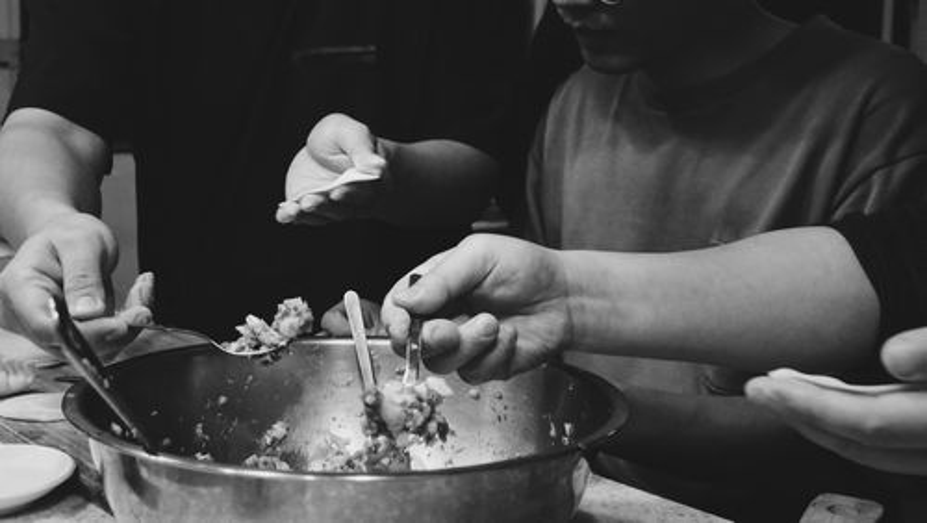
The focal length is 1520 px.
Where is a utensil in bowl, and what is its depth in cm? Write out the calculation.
Pixel: (97, 373)
Endpoints: (50, 301), (151, 453)
Span in the image = √((151 - 50)² + (453 - 301)²) = 182 px
Actual span ≈ 11.9 cm
Distance from the camera = focal length · actual span / span in the image = 1520 · 11.9 / 182 = 99.4 cm
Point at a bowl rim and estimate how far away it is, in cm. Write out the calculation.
Pixel: (251, 471)
Endpoints: (67, 416), (618, 427)
Span in the image = √((618 - 67)² + (427 - 416)²) = 551 px
Actual span ≈ 36.2 cm
Distance from the camera = focal length · actual span / span in the image = 1520 · 36.2 / 551 = 99.9 cm
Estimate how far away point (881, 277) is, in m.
1.190
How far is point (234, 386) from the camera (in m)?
1.210
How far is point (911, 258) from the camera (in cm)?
118.1
